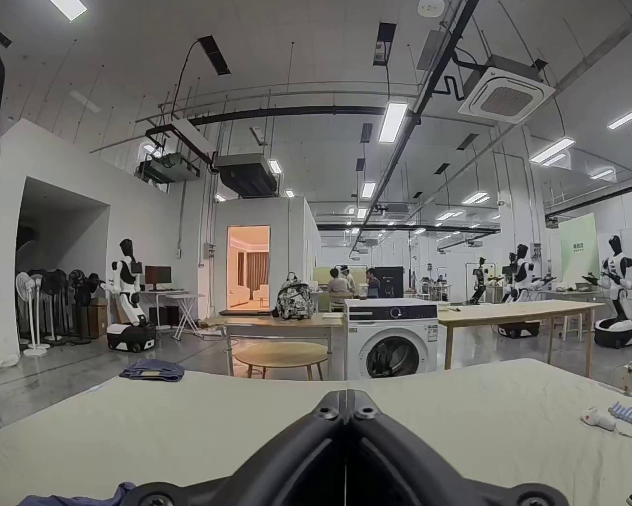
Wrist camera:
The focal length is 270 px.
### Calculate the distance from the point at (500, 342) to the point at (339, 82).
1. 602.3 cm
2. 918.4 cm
1

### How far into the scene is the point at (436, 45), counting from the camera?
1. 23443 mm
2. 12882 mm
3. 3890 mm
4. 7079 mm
3

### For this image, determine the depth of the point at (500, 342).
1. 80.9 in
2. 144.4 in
2

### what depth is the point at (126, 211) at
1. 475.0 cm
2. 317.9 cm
1

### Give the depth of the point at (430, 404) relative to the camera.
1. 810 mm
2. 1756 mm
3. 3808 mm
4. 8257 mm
1

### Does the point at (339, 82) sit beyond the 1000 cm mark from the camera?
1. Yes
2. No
2

